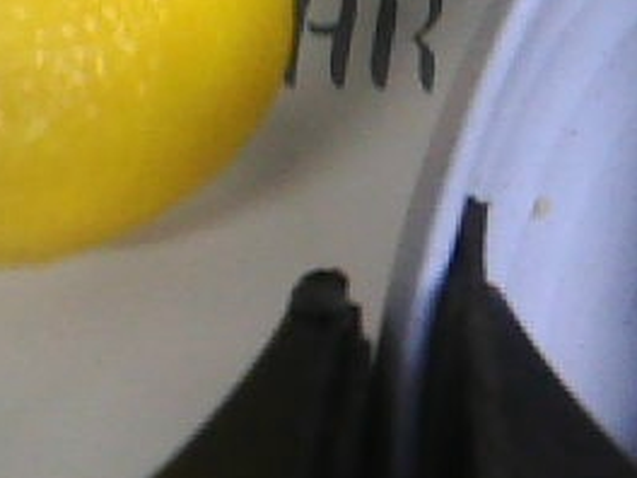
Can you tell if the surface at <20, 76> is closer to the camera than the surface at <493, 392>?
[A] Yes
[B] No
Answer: [B] No
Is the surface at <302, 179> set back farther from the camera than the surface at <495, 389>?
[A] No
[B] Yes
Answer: [B] Yes
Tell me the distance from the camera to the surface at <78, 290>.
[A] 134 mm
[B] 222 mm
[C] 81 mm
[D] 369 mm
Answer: [B] 222 mm
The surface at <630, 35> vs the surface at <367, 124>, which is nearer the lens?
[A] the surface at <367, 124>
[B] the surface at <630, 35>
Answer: [B] the surface at <630, 35>
